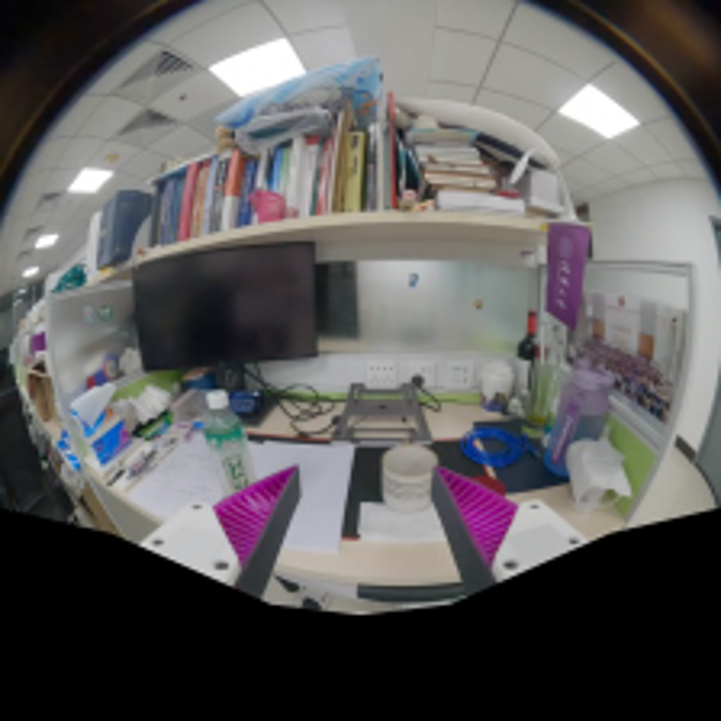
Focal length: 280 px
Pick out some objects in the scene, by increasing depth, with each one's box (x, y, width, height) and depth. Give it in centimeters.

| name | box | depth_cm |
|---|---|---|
| clear plastic bottle | [203, 389, 51, 103] | 33.7 |
| purple water bottle | [544, 370, 68, 106] | 36.4 |
| white paper sheet | [357, 502, 87, 42] | 37.8 |
| purple pennant | [547, 222, 45, 106] | 38.2 |
| white ceramic cup | [383, 444, 55, 68] | 39.5 |
| black desk mat | [341, 422, 225, 116] | 44.2 |
| white paper sheet | [129, 435, 96, 83] | 46.5 |
| book | [286, 135, 20, 84] | 49.8 |
| book | [344, 132, 23, 80] | 49.9 |
| white paper sheet | [251, 441, 103, 113] | 52.1 |
| book | [219, 148, 26, 84] | 54.2 |
| blue coiled cable | [460, 428, 81, 39] | 54.3 |
| book | [235, 158, 26, 67] | 57.6 |
| black computer monitor | [132, 241, 187, 129] | 69.2 |

